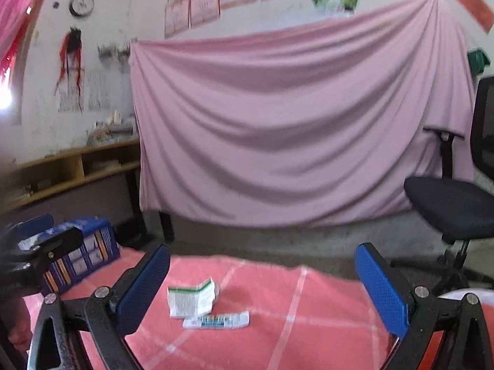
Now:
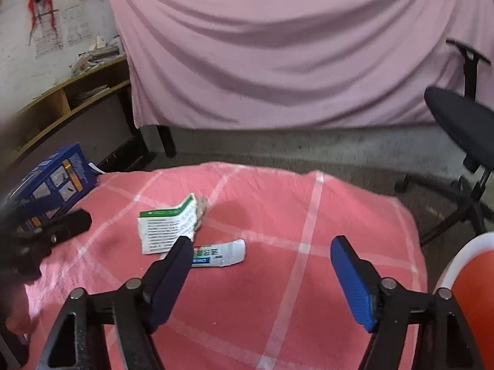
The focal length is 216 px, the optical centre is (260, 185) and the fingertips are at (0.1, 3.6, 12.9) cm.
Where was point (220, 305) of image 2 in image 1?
[231, 351]
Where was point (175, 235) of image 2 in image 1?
[197, 306]
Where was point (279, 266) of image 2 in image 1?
[272, 329]
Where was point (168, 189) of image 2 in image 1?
[187, 273]
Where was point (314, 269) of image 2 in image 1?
[297, 331]
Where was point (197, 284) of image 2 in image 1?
[214, 339]
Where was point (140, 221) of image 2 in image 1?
[169, 294]
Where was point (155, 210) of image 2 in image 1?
[180, 288]
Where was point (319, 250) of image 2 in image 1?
[301, 319]
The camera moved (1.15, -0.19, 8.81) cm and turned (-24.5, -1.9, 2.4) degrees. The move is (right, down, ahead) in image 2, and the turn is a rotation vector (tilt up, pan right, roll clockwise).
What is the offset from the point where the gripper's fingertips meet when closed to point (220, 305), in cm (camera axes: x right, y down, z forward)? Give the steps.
Same point in image 1: (231, 351)
Lens distortion: too large to triangulate
Estimated depth ≈ 13.2 cm
Right of the camera ≈ -2.8 cm
Down from the camera ≈ 8.4 cm
From the fingertips = (right, down, depth) − fingertips = (-2.8, 8.4, 13.2) − (0.1, 3.6, 12.9) = (-2.9, 4.8, 0.3) cm
Between the fingers? no
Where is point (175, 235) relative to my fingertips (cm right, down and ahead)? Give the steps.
Same point in image 1: (197, 306)
Lens distortion: too large to triangulate
Estimated depth ≈ 18.2 cm
Right of the camera ≈ -7.7 cm
Down from the camera ≈ 4.6 cm
From the fingertips = (right, down, depth) − fingertips = (-7.7, 4.6, 18.2) − (0.1, 3.6, 12.9) = (-7.8, 1.0, 5.3) cm
Between the fingers? no
